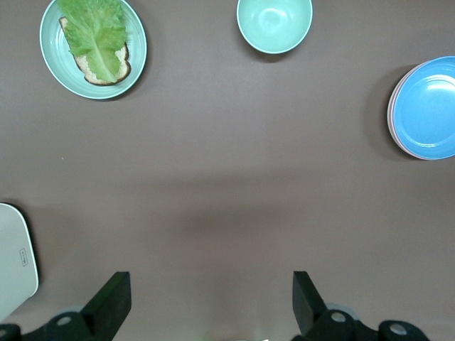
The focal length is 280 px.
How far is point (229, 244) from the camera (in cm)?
62.6
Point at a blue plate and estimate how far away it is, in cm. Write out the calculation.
Pixel: (424, 110)
Edges: (423, 64), (423, 158)
Size in the image = 158 − 64 = 94 px
Actual size ≈ 18.9 cm
Depth = focal length × actual size / size in the image = 280 × 18.9 / 94 = 56.3 cm
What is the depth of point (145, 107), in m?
0.566
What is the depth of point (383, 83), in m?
0.563
